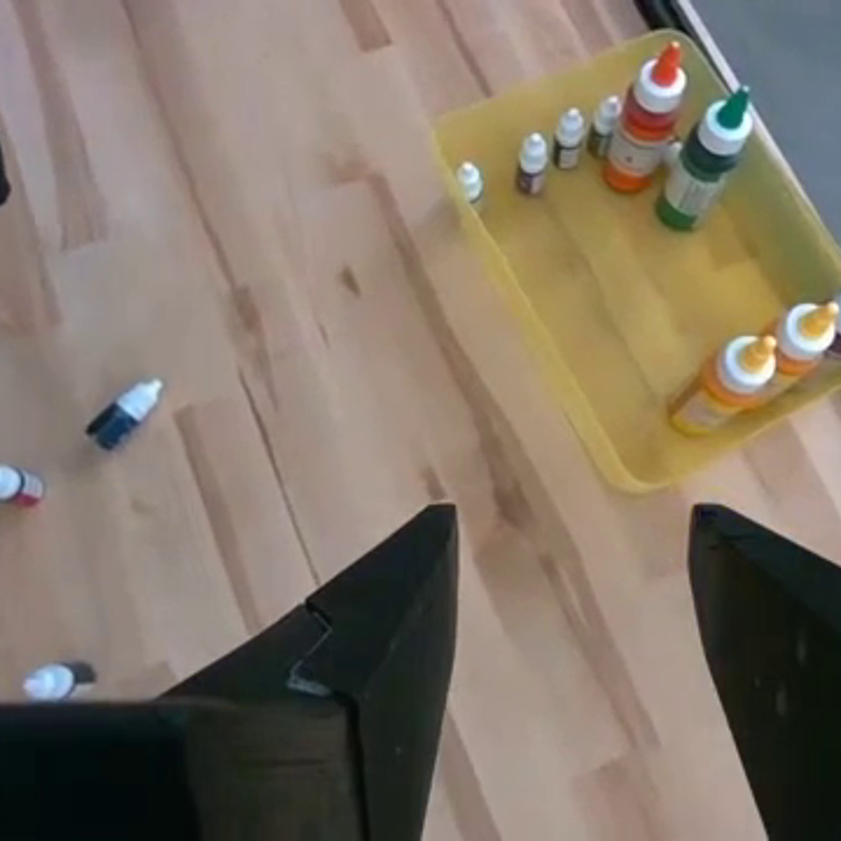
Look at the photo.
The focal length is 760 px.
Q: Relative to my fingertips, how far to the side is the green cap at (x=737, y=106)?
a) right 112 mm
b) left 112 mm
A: a
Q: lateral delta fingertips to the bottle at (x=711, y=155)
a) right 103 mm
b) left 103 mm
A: a
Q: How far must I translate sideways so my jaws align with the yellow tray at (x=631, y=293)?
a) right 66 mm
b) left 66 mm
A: a
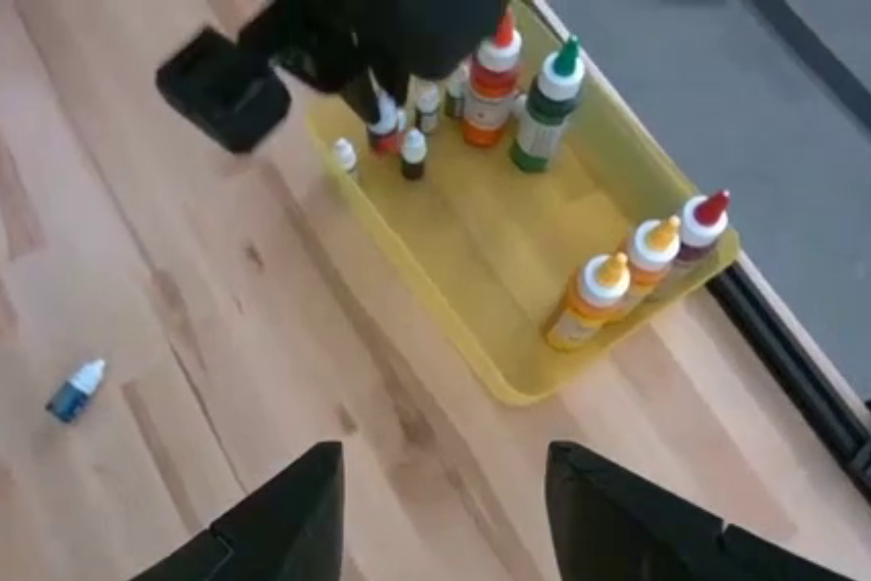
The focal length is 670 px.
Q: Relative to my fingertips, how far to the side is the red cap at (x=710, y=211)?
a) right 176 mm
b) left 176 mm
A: a
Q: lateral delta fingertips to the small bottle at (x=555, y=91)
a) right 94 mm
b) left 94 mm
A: a
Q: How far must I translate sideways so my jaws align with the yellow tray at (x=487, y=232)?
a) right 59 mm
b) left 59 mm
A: a
